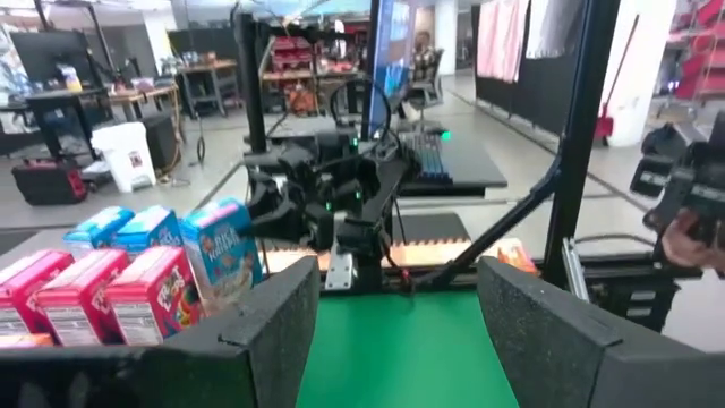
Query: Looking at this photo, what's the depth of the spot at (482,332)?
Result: 608 millimeters
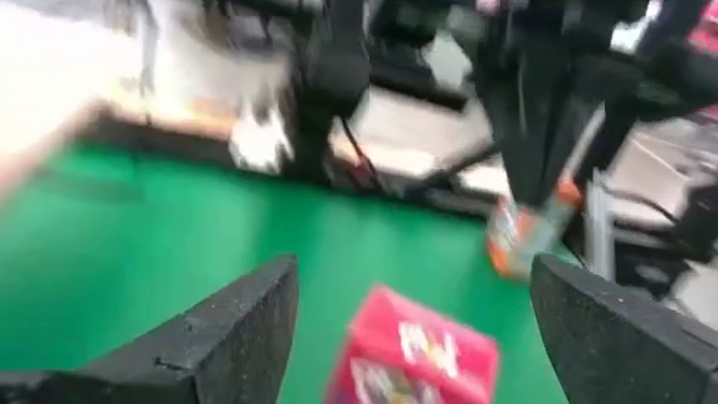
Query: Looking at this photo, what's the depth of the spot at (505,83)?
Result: 230 millimeters
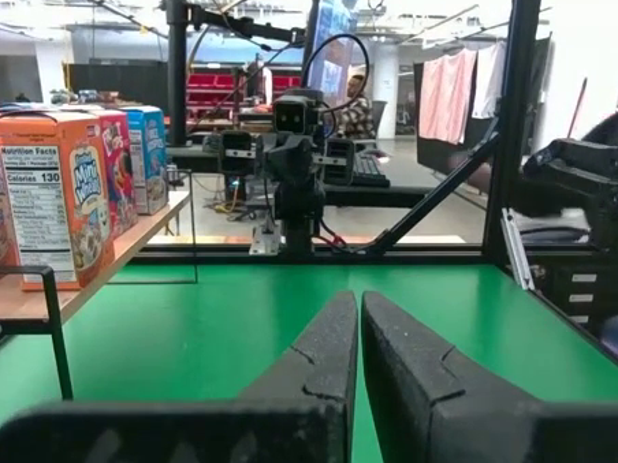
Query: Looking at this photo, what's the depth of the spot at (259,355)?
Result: 509 millimeters
